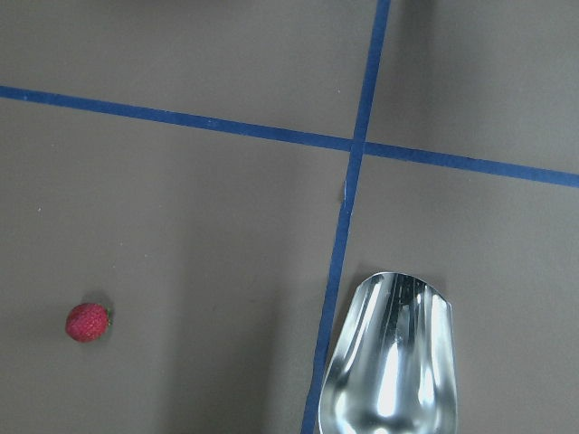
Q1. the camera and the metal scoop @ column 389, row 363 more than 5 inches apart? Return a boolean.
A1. True

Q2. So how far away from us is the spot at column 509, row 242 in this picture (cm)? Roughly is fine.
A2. About 32 centimeters

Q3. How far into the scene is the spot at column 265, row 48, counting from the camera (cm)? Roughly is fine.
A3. About 34 centimeters

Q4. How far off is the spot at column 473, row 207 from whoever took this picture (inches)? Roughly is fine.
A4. About 13 inches

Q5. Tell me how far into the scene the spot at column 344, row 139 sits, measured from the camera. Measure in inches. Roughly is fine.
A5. About 13 inches

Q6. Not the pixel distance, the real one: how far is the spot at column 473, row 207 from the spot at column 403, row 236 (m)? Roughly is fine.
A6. About 0.06 meters

